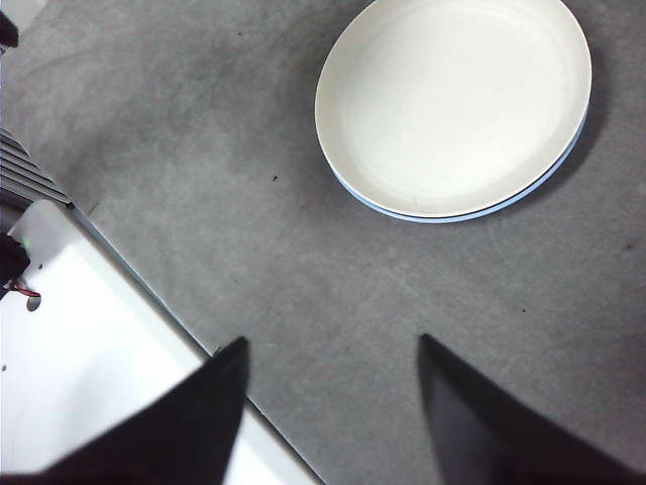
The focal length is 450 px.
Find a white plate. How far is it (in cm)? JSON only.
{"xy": [454, 101], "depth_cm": 36.6}
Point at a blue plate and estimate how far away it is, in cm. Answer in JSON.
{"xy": [459, 216], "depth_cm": 32.4}
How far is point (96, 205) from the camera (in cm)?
47.8
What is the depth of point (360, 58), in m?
0.397
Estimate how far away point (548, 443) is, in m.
0.073
